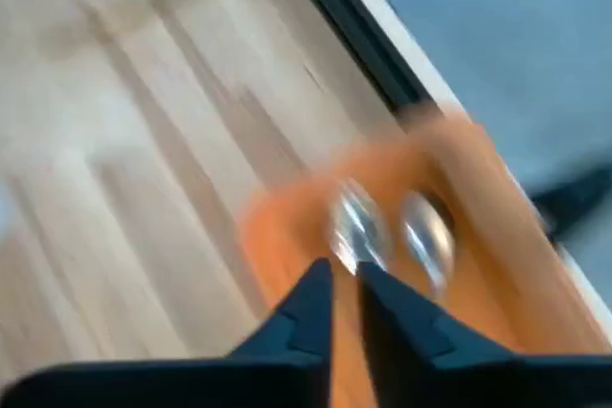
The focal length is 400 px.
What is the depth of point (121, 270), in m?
0.241
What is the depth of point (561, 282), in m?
0.188
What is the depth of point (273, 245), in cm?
24.5
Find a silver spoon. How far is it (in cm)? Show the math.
Pixel: (425, 227)
Opposite edges: (405, 199), (449, 272)
Span in pixels = √((449 − 405)² + (272 − 199)²) = 85 px
Actual span ≈ 5.2 cm
Distance = focal length × actual span / span in pixels = 400 × 5.2 / 85 = 24.5 cm
